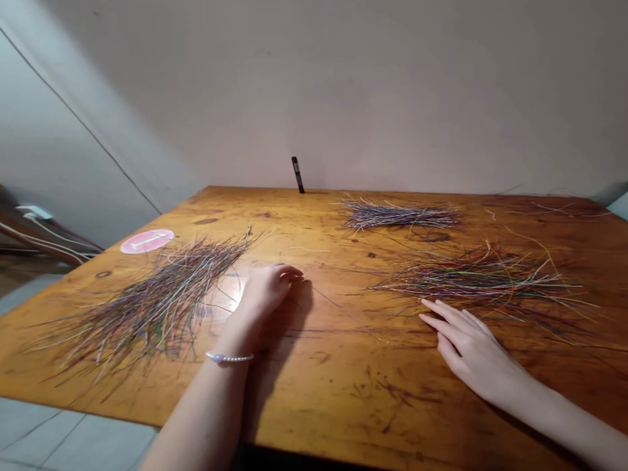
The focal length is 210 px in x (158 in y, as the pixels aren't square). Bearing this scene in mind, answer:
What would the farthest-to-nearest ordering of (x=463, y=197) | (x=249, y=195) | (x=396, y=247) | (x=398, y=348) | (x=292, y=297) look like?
(x=249, y=195) > (x=463, y=197) > (x=396, y=247) > (x=292, y=297) > (x=398, y=348)

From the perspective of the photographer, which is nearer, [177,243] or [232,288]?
[232,288]

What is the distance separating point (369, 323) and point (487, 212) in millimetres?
488

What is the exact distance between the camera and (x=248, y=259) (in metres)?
0.45

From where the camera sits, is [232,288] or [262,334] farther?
[232,288]

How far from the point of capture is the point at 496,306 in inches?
11.55

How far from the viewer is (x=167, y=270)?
435 millimetres

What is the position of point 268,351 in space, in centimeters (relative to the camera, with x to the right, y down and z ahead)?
(-6.0, 20.7, 29.3)

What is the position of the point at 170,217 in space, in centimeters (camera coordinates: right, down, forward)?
(-39.2, -6.5, 63.6)

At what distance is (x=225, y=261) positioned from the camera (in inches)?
17.71

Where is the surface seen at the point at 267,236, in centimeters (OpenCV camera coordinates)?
(-10.6, 0.3, 51.3)

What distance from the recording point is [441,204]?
54.8 centimetres

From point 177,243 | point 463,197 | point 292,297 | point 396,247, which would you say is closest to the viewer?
point 292,297

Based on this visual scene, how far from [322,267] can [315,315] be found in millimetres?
118

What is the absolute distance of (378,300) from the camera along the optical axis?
0.33 meters

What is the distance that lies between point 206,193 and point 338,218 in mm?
477

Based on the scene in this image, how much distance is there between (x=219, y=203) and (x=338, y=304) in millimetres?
541

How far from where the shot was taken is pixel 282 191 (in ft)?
2.33

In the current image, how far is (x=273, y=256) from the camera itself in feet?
1.48

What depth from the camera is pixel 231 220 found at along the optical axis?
1.933 feet

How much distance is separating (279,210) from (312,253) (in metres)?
0.24

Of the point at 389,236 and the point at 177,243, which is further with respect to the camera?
the point at 177,243

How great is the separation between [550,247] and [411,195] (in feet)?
1.18
